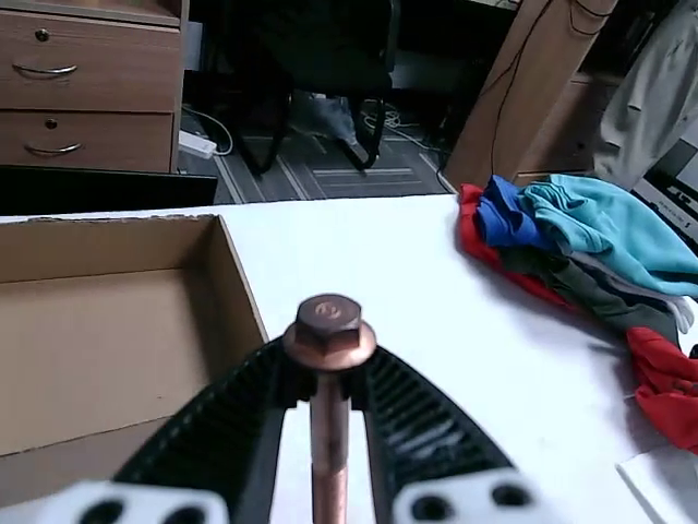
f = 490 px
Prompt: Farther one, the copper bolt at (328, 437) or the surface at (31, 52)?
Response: surface at (31, 52)

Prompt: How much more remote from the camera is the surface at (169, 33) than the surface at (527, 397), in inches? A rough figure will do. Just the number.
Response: 24

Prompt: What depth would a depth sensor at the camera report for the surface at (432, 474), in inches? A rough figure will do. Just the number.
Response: 3

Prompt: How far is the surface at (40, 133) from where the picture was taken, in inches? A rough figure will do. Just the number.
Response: 41

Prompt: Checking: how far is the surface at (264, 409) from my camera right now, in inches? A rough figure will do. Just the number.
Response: 4

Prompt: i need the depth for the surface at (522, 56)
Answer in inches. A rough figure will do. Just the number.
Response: 68

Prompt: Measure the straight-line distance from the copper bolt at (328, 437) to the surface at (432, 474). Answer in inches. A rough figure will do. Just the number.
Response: 2

